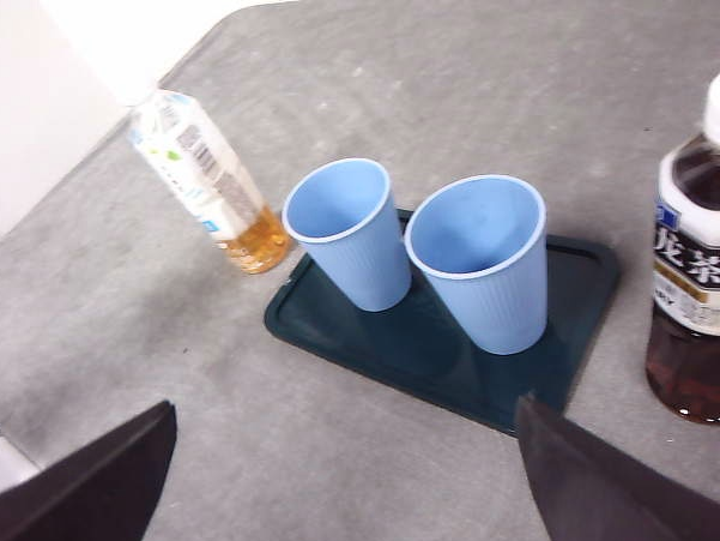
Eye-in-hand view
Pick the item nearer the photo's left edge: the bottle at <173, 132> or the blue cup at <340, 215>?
The bottle
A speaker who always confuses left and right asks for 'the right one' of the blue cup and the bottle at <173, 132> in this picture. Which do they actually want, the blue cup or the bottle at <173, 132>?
The bottle
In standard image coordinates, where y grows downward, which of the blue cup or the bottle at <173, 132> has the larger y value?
The blue cup
